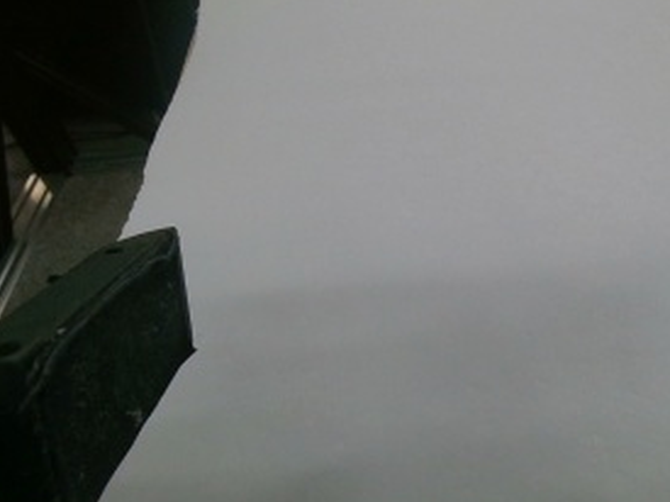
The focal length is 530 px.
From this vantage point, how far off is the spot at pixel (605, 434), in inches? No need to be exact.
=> Its depth is about 5in.
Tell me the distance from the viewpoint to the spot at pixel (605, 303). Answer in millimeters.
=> Looks like 149mm.
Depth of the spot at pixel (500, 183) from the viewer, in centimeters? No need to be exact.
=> Its depth is about 19cm.
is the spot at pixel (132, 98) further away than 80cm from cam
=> yes
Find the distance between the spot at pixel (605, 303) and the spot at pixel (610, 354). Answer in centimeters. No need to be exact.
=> approx 2cm
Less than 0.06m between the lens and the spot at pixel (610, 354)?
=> no
